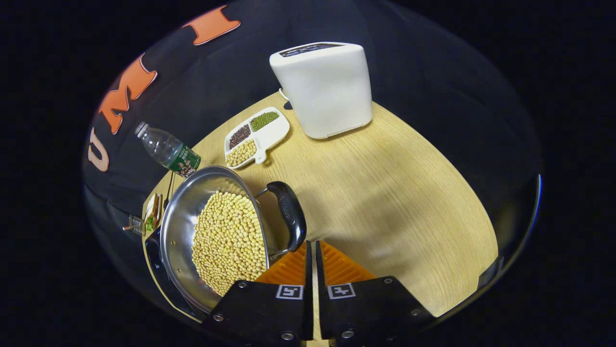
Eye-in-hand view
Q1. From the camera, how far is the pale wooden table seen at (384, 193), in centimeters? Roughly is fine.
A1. Approximately 16 centimeters

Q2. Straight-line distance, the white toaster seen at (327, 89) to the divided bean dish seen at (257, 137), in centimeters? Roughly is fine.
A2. Approximately 18 centimeters

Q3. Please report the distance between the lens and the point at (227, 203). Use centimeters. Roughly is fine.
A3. Approximately 23 centimeters

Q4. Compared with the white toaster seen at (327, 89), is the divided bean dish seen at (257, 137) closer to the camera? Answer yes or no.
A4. No

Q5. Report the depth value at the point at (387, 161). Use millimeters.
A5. Approximately 184 millimeters

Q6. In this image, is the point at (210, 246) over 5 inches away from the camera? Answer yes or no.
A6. Yes

